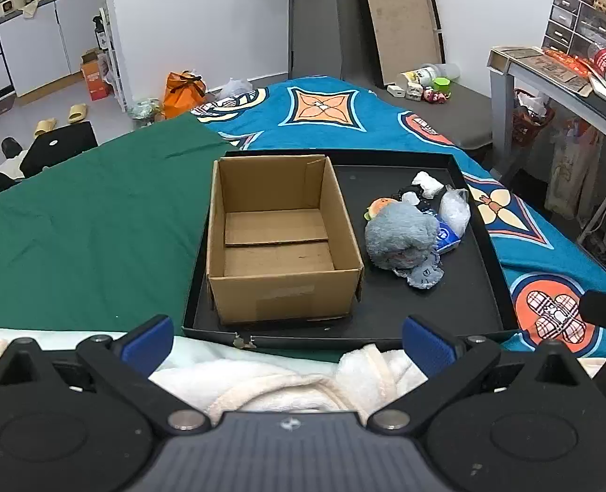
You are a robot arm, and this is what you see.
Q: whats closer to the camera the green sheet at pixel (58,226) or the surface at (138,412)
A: surface at (138,412)
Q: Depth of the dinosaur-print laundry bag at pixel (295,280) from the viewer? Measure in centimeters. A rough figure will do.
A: Not in this picture.
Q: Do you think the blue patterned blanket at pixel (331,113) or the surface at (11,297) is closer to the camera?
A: surface at (11,297)
